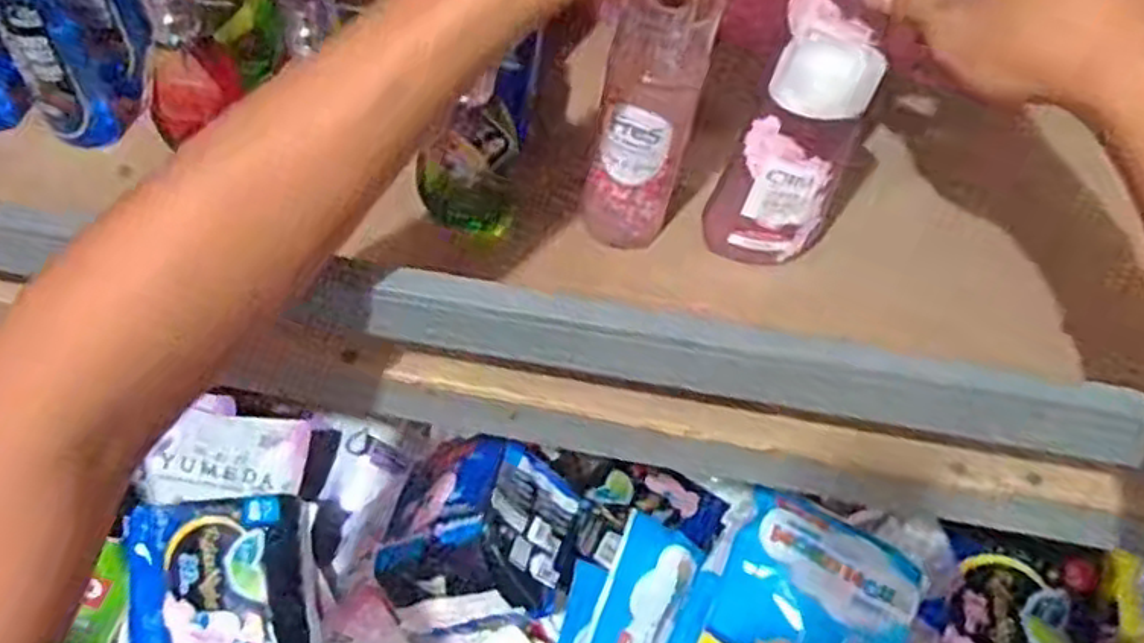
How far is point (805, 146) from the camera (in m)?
0.415
